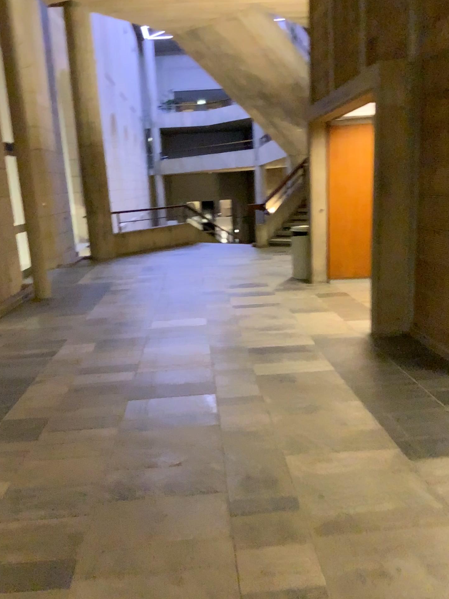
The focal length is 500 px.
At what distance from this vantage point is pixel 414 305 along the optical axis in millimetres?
4204

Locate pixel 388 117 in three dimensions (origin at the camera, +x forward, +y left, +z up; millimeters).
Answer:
(4108, -1355, 1497)

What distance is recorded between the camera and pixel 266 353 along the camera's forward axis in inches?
160

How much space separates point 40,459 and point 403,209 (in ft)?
10.9

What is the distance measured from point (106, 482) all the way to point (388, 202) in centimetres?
318

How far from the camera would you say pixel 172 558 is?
6.21 ft

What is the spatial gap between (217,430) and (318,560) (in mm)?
1090

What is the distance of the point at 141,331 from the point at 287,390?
1.91 metres

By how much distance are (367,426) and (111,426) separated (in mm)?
1472

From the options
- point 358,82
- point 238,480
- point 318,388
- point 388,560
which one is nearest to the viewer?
point 388,560

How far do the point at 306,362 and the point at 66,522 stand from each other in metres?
2.18

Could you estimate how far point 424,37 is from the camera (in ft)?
12.2

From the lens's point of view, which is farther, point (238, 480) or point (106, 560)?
point (238, 480)

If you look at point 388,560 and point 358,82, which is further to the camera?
point 358,82

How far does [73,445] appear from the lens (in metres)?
2.76

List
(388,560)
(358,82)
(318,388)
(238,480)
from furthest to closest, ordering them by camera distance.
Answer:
(358,82) > (318,388) > (238,480) > (388,560)

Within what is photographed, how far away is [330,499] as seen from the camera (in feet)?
7.19

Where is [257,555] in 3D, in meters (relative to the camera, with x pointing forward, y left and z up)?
(1.88, -0.12, -0.96)

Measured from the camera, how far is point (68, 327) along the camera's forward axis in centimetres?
498

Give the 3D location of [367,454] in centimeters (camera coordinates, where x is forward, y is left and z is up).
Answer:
(252, -72, -77)

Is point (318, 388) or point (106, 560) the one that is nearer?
point (106, 560)

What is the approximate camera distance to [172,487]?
2.33 metres

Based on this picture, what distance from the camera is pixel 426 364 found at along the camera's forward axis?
3.66m
